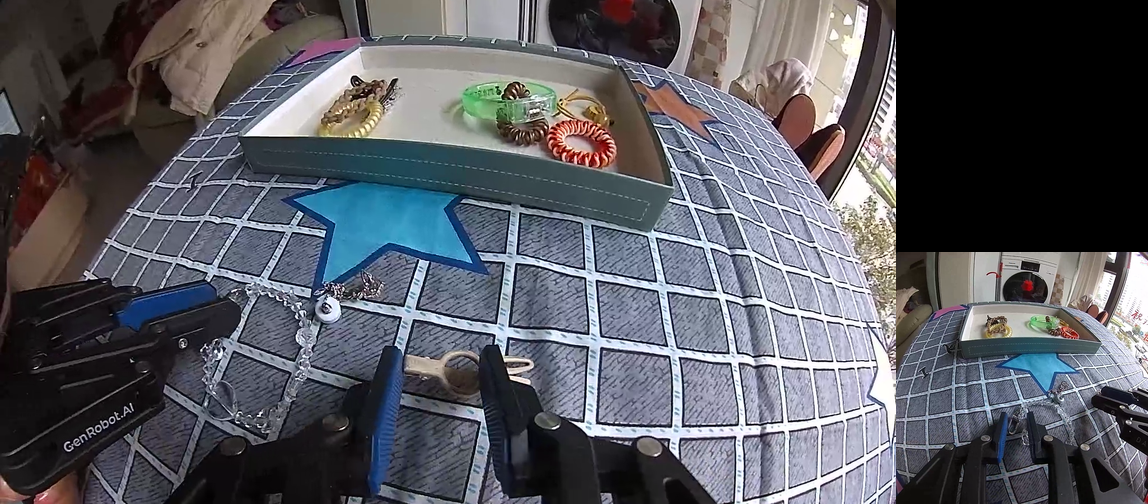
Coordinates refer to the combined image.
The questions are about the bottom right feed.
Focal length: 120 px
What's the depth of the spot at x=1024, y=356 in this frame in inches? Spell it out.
Eight inches.

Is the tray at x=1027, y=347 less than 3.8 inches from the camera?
No.

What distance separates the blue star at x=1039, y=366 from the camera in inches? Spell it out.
Eight inches.

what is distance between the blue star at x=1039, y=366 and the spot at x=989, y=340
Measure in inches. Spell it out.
Three inches.

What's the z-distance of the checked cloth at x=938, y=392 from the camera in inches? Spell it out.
Five inches.

